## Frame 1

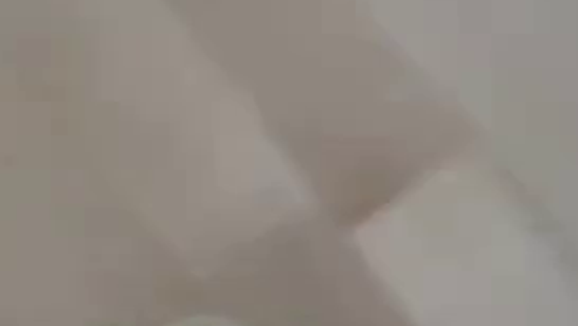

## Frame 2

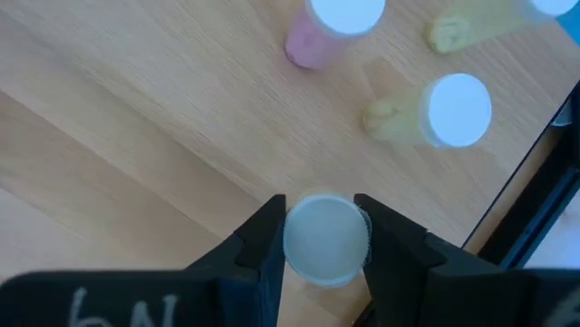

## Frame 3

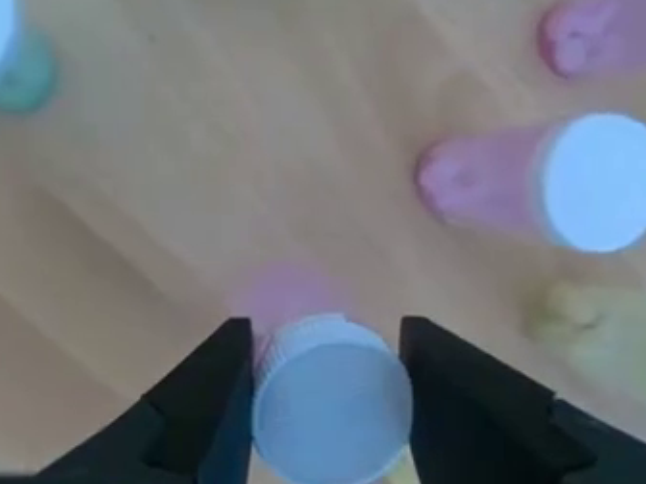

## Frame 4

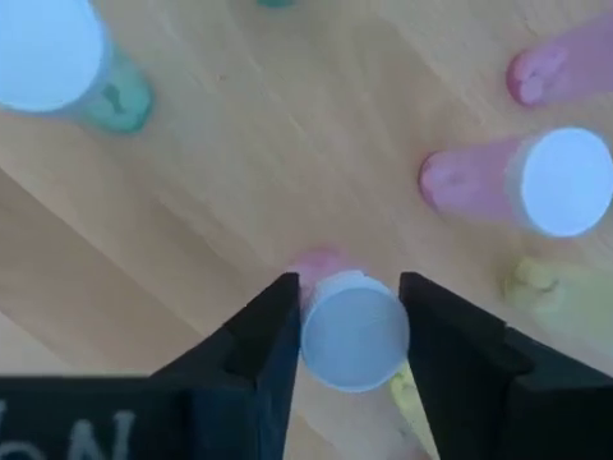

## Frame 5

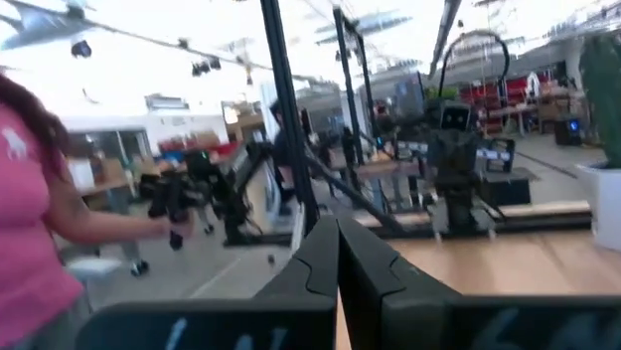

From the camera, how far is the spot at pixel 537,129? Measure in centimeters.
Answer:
496.8 cm
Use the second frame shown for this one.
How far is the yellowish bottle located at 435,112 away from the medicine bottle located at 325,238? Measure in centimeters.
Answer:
5.9 cm
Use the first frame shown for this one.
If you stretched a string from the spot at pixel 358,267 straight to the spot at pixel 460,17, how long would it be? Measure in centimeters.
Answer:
7.9 cm
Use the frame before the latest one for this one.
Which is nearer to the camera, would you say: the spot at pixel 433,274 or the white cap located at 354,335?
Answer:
the white cap located at 354,335
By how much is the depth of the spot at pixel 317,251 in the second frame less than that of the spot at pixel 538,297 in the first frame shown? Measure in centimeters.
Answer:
12.3 cm
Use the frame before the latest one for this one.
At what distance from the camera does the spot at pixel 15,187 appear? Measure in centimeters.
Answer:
17.3 cm
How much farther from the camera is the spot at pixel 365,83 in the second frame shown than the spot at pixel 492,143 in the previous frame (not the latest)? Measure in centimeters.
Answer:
4.2 cm
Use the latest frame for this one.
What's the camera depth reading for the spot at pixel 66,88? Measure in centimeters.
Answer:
406.8 cm
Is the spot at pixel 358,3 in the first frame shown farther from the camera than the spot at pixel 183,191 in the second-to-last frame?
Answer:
yes
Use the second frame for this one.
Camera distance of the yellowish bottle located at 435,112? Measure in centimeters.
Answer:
10.5 cm
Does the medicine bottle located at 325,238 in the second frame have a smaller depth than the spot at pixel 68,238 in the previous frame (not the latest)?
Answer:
yes
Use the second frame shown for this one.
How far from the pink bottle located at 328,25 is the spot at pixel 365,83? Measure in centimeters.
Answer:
7.3 cm
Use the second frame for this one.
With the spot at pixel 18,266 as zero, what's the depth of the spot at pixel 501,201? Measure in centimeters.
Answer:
5.9 cm
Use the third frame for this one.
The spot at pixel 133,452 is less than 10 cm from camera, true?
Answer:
yes
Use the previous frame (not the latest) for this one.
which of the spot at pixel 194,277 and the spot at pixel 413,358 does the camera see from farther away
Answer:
the spot at pixel 194,277
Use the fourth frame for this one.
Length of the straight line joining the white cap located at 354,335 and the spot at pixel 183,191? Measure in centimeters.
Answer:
8.0 cm
